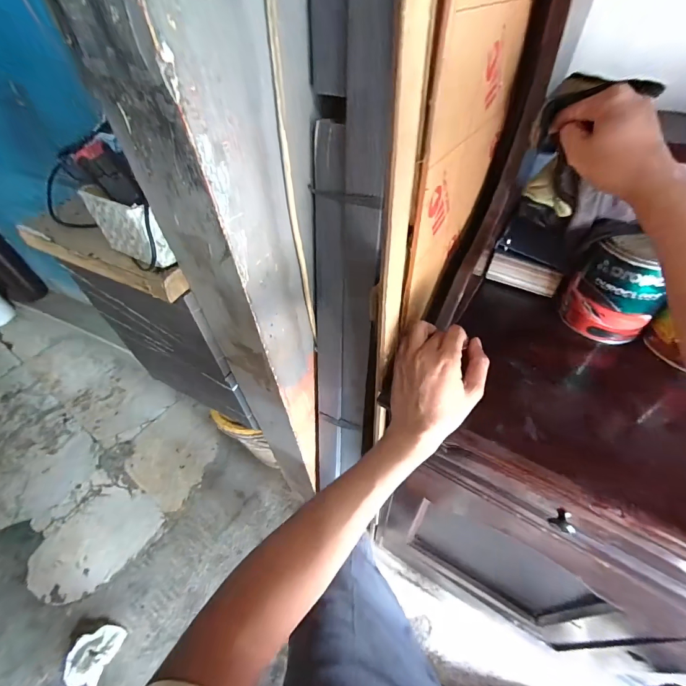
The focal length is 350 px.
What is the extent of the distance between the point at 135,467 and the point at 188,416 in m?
0.236

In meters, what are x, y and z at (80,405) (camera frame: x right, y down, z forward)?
(-1.060, 0.253, 1.409)

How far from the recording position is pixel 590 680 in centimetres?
76.6

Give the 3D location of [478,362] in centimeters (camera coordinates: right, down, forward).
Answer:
(15.7, 2.3, 40.5)

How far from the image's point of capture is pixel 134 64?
0.906ft

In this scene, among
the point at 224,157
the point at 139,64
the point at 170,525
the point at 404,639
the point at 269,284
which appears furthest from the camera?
the point at 170,525

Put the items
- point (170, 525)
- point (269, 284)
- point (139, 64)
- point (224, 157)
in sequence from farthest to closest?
point (170, 525) > point (269, 284) > point (224, 157) > point (139, 64)

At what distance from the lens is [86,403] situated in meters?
1.403

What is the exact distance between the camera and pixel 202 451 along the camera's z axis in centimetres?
125.7

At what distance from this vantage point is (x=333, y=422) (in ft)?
2.288

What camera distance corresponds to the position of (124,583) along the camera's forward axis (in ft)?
3.297

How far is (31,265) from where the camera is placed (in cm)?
177.2

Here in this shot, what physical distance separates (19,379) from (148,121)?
5.835ft

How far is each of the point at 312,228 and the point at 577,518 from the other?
510mm

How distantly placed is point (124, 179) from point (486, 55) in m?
0.442

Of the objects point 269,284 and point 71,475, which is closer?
point 269,284

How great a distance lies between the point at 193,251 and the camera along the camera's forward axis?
437 millimetres

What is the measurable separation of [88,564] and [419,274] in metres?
1.280

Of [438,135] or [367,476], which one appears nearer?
[438,135]

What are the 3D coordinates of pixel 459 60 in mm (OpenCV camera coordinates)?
(92, -222, 275)

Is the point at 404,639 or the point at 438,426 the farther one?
the point at 404,639

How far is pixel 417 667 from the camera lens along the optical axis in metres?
0.505

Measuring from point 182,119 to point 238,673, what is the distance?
1.468 feet
